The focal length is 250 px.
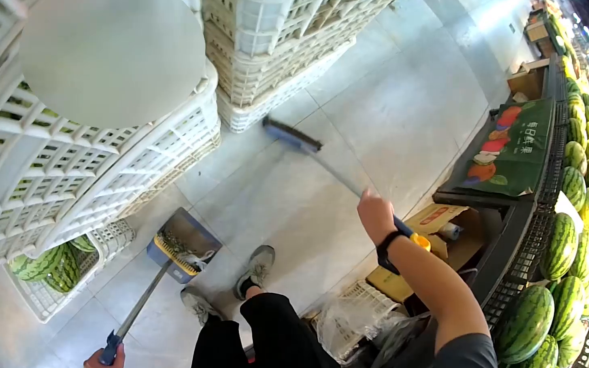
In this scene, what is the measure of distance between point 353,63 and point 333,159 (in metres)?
0.555

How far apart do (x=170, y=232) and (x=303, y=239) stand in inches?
24.34

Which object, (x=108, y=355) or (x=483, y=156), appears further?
(x=483, y=156)

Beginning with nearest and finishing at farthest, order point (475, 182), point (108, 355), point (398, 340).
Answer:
point (108, 355)
point (398, 340)
point (475, 182)

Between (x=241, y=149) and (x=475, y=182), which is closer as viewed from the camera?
(x=241, y=149)

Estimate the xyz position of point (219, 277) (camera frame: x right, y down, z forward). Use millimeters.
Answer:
(-344, 436, 1069)

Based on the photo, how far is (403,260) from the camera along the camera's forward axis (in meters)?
0.417

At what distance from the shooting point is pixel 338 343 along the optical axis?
916 mm

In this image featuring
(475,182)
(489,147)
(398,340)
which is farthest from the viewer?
(489,147)

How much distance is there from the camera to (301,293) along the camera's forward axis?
46.20 inches

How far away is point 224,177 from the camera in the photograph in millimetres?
1055

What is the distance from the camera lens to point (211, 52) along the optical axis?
538 mm

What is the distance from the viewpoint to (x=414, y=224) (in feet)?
4.118

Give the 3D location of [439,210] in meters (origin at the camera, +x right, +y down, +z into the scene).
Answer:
(0.841, 0.134, 1.255)

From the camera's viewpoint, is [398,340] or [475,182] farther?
[475,182]

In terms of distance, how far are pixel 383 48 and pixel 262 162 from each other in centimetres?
103.2

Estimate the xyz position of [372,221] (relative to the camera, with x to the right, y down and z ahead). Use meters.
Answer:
(0.173, 0.079, 0.525)

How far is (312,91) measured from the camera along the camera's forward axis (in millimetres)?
1196

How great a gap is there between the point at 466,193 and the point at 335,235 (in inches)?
31.61

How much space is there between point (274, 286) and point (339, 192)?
553 mm

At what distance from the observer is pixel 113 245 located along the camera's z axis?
738 mm

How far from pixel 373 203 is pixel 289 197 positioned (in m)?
0.616

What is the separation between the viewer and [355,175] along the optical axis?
125.5cm
